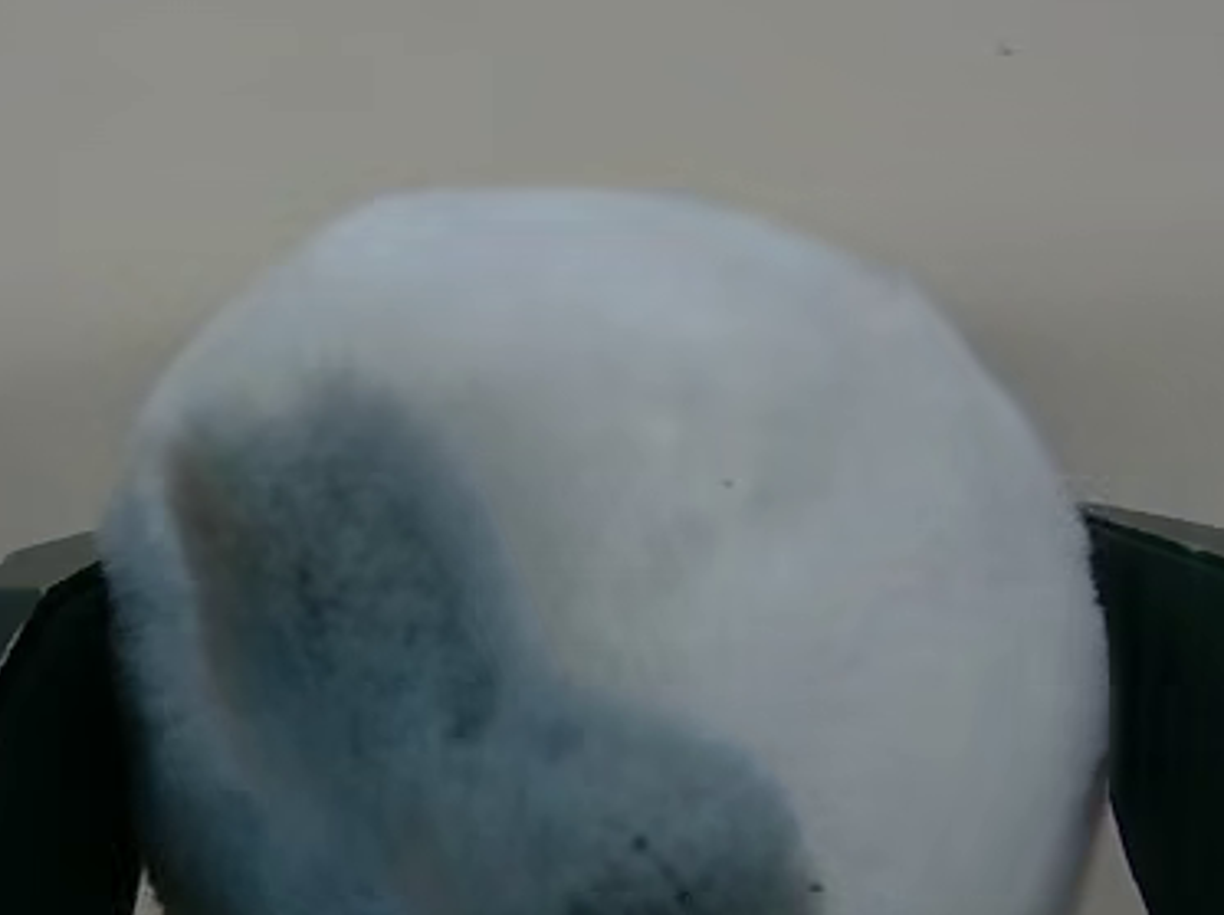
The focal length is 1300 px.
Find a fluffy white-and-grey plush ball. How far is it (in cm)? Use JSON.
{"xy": [615, 644], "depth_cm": 6.9}
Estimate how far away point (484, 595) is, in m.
0.071
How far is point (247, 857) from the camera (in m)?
0.075
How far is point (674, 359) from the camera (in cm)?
7.4
